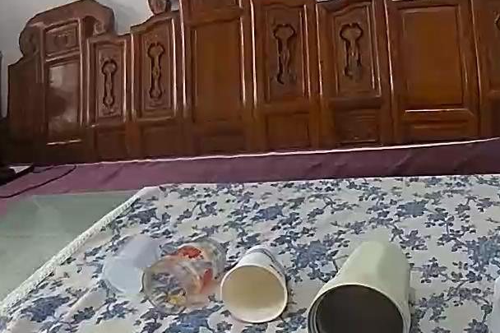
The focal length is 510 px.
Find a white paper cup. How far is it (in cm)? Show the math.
Position in the image: (256, 296)
Edge pixels: (236, 264), (277, 316)
Span in pixels = sqrt((277 - 236)^2 + (316 - 264)^2) = 66 px
Actual span: about 7.4 cm
Distance = focal length * actual span / span in pixels = 510 * 7.4 / 66 = 57.2 cm
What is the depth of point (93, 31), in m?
1.78
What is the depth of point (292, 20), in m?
1.58
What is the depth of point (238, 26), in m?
1.62
